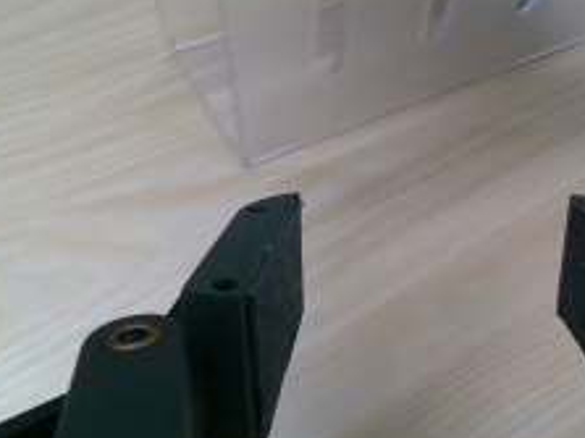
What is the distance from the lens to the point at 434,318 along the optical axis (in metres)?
0.154

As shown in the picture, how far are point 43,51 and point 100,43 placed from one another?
0.064 ft

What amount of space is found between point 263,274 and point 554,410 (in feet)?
0.321

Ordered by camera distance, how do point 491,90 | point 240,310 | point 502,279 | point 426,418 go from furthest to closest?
1. point 491,90
2. point 502,279
3. point 426,418
4. point 240,310

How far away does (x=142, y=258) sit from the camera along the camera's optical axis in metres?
0.170

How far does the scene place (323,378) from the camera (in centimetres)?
14.6

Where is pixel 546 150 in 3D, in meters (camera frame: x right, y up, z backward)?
(0.089, 0.024, -0.189)

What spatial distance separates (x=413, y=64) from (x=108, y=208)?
4.09 inches

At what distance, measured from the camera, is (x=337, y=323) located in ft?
0.506

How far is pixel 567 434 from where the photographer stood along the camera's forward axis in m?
0.132

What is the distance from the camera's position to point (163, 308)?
160 mm

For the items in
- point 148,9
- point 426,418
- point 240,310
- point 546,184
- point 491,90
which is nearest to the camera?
point 240,310

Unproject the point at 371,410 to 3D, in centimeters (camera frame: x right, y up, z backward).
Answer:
(2.0, -4.8, -14.0)

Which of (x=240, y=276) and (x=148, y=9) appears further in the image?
(x=148, y=9)

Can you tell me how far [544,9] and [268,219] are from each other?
0.150 metres

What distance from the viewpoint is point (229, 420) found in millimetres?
83

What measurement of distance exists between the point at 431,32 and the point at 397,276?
7.8 cm

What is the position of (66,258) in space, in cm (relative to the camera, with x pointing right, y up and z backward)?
(-6.1, -1.1, -17.1)

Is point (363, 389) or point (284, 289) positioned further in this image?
point (363, 389)

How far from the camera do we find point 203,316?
0.079 metres

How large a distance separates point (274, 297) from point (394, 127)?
12.4cm

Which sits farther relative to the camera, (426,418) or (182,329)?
(426,418)

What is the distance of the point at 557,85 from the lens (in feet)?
0.683
